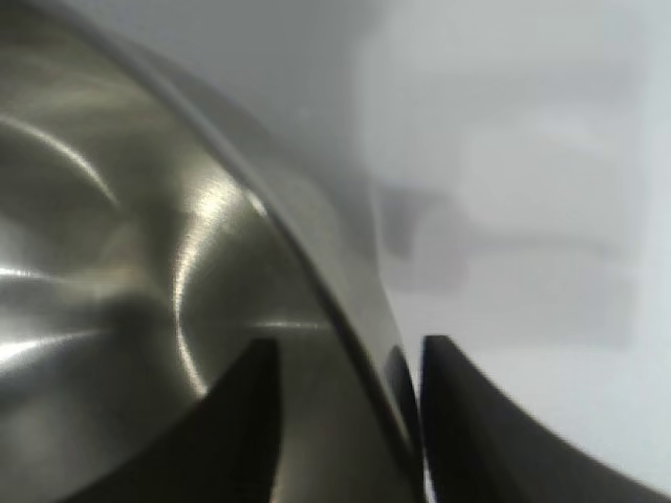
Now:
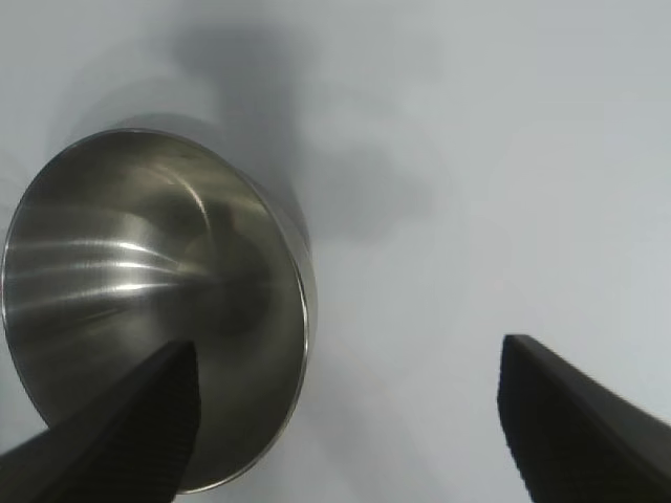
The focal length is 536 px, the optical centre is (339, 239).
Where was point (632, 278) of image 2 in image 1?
out of view
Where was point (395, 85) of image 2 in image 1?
out of view
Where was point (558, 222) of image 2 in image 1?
out of view
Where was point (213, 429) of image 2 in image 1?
out of view
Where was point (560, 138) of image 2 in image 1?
out of view
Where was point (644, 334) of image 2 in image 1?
out of view
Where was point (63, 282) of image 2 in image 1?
out of view
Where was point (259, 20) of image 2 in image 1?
out of view
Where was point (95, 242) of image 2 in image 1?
out of view
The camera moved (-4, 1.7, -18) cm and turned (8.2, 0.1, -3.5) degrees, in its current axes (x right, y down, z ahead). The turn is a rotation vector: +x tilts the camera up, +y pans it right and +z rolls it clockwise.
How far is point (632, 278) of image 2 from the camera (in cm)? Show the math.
In image 1: out of view, so can't triangulate
Depth by eye ≈ 30.8 cm
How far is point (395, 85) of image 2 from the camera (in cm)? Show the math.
In image 1: out of view, so can't triangulate
Depth by eye ≈ 34.1 cm
